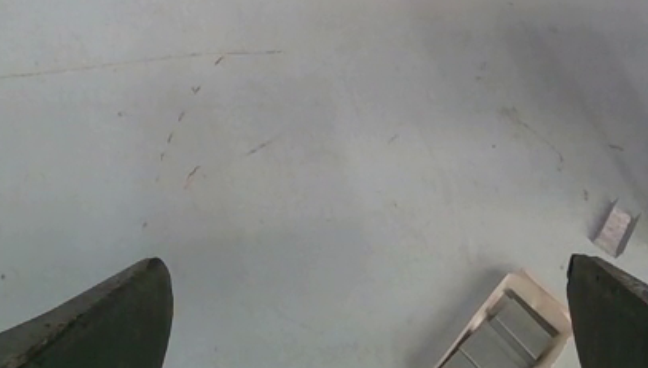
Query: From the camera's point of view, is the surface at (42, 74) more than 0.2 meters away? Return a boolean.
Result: True
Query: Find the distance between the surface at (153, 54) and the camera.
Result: About 0.300 meters
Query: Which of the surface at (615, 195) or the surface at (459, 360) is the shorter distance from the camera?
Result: The surface at (459, 360)
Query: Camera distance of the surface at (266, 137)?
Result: About 0.290 meters
